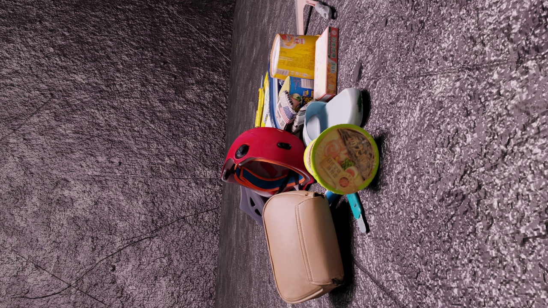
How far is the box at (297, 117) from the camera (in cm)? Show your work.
Edges: (298, 93), (284, 130)
Physical size across the view ≈ 9.2 cm
Size in the image = √((298 - 284)² + (130 - 93)²) = 40 px
Focal length ≈ 390 px
Distance from the camera = focal length · physical size / size in the image = 390 · 9.2 / 40 = 89.7 cm
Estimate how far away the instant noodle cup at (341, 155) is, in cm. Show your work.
Edges: (303, 159), (379, 159)
Physical size across the view ≈ 13.0 cm
Size in the image = 379 - 303 = 76 px
Distance from the camera = focal length · physical size / size in the image = 390 · 13.0 / 76 = 66.7 cm
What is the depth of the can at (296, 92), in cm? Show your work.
Edges: (296, 76), (296, 111)
Physical size across the view ≈ 8.5 cm
Size in the image = 111 - 76 = 35 px
Distance from the camera = focal length · physical size / size in the image = 390 · 8.5 / 35 = 94.7 cm
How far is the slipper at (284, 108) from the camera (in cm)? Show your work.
Edges: (269, 63), (272, 127)
Physical size across the view ≈ 17.4 cm
Size in the image = √((272 - 269)² + (127 - 63)²) = 64 px
Distance from the camera = focal length · physical size / size in the image = 390 · 17.4 / 64 = 106.0 cm
